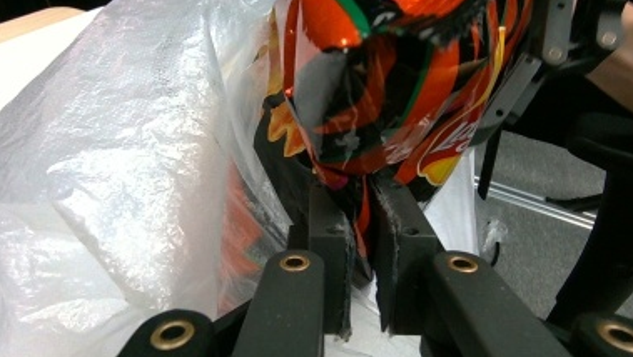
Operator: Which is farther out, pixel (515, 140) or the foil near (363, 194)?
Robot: Pixel (515, 140), it's more distant.
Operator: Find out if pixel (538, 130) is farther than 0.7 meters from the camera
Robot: yes
